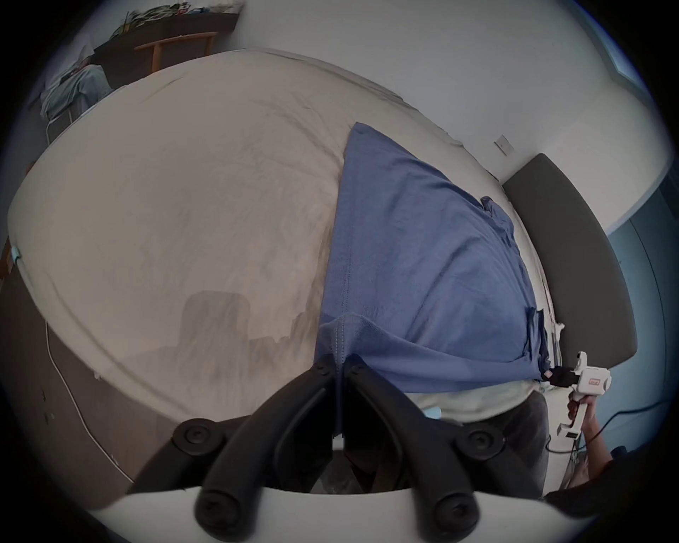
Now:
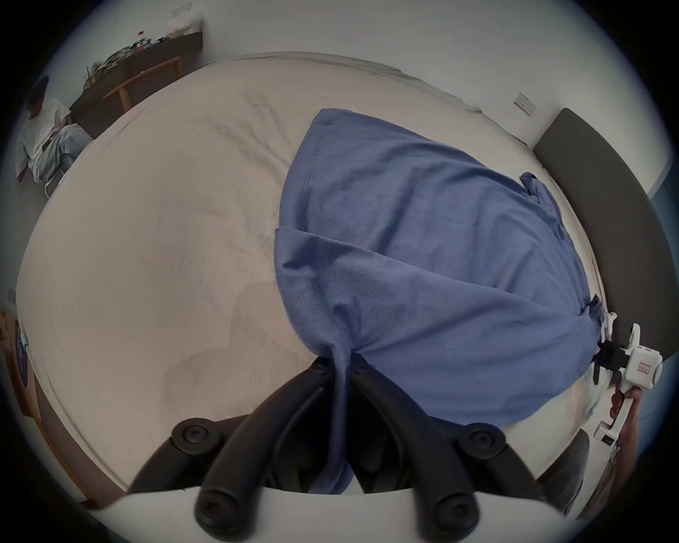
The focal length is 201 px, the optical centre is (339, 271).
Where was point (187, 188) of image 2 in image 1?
[274, 151]
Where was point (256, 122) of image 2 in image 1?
[311, 121]
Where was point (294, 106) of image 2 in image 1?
[334, 117]
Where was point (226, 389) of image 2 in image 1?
[318, 270]
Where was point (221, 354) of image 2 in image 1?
[315, 248]
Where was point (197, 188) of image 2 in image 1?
[283, 153]
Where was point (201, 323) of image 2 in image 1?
[301, 230]
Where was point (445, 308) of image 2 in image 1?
[429, 251]
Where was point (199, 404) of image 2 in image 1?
[295, 280]
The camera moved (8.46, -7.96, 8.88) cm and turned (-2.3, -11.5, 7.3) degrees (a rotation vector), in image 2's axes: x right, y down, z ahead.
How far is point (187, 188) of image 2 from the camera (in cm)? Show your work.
Same point in image 1: (274, 151)
Lens distortion: too large to triangulate
Estimated depth ≈ 14.4 cm
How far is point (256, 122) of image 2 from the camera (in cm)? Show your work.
Same point in image 1: (311, 121)
Lens distortion: too large to triangulate
Estimated depth ≈ 20.3 cm
